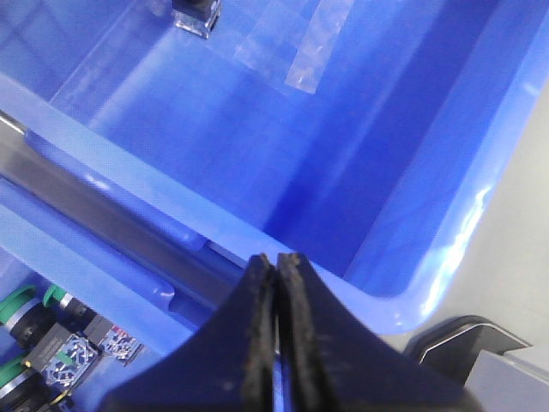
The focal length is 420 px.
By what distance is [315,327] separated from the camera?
81 millimetres

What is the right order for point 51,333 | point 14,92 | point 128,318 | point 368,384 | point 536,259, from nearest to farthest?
point 368,384
point 128,318
point 14,92
point 51,333
point 536,259

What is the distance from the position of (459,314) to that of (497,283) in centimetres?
12.4

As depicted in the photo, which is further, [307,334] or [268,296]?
[268,296]

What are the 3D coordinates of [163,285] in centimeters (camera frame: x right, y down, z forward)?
(-5.6, 4.9, 21.1)

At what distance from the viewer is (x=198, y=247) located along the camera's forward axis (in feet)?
0.710

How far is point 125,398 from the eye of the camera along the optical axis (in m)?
0.057

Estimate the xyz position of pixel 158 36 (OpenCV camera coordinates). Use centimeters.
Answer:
(-10.8, -13.9, 39.1)

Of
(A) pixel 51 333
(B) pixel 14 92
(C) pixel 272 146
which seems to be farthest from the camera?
(C) pixel 272 146

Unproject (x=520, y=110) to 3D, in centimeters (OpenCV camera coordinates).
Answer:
(12.2, -3.8, 21.1)

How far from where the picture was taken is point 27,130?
0.212 m

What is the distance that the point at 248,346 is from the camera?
0.074 metres

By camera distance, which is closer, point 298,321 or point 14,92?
point 298,321

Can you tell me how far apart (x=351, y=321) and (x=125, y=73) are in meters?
0.355

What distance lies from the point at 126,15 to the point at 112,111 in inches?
3.68

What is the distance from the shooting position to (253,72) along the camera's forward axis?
0.392 meters

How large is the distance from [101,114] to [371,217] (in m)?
0.249

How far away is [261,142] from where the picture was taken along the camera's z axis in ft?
1.223

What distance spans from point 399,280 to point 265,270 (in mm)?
115

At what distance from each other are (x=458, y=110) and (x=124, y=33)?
29.4 centimetres

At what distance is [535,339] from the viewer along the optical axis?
3.256 ft

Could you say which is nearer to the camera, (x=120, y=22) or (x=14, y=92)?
(x=14, y=92)

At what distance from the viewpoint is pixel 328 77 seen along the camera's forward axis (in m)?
0.393
